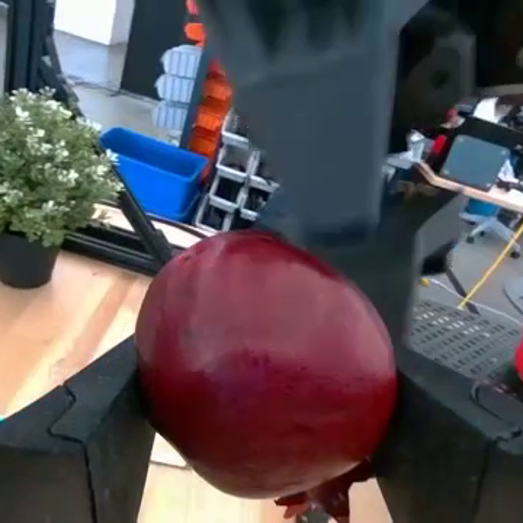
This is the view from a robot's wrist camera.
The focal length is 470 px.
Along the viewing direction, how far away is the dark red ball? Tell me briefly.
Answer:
I'd estimate 68 millimetres.
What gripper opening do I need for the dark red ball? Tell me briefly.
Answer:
Maybe 46 millimetres.
